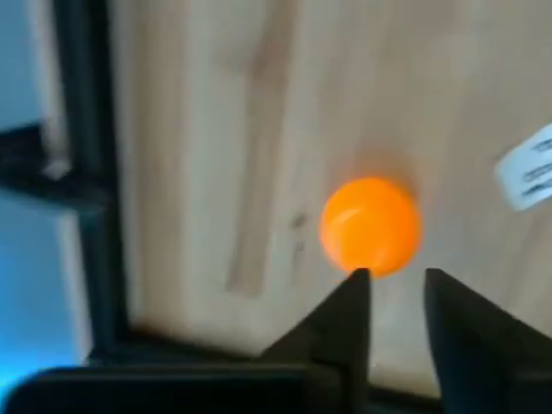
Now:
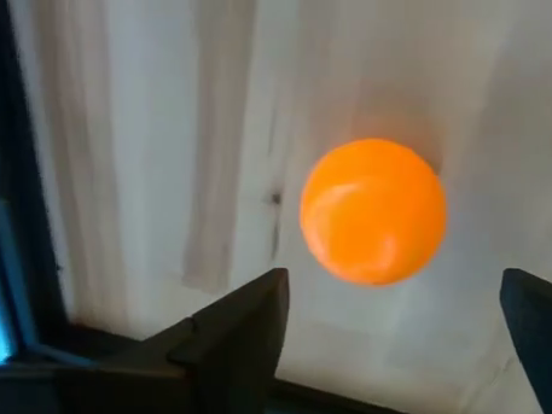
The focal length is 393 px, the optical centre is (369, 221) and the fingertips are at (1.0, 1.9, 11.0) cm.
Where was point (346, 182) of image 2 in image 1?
[352, 208]
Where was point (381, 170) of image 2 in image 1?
[375, 199]
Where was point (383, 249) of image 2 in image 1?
[378, 253]
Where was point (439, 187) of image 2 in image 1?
[414, 210]
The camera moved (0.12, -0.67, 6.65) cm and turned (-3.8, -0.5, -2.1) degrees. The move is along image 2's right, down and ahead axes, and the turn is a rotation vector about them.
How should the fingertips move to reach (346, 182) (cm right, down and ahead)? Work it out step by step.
In image 1: (352, 208)
Lens distortion: small, but the shift is too small to rely on once the turn is undone
Depth ≈ 12.3 cm
Right of the camera = (x - centre x) × depth / focal length = (346 - 369) × 12.3 / 393 = -0.7 cm
Down from the camera = (y - centre y) × depth / focal length = (182 - 221) × 12.3 / 393 = -1.2 cm
Offset = (right, down, depth) - fingertips = (-0.7, -1.2, 12.3) - (1.0, 1.9, 11.0) = (-1.7, -3.1, 1.3) cm
Between the fingers? no
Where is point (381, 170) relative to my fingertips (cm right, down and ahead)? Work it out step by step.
In image 1: (375, 199)
Lens distortion: small
Corrected for the turn = (375, 199) rotated by (3.8, 0.5, 2.1) degrees = (380, 173)
Shift in y = 173 - 170 = 3 px, too small to triangulate
Depth ≈ 12.4 cm
Right of the camera = (x - centre x) × depth / focal length = (381 - 369) × 12.4 / 393 = 0.4 cm
Down from the camera = (y - centre y) × depth / focal length = (170 - 221) × 12.4 / 393 = -1.6 cm
Offset = (right, down, depth) - fingertips = (0.4, -1.6, 12.4) - (1.0, 1.9, 11.0) = (-0.6, -3.5, 1.4) cm
Between the fingers? no
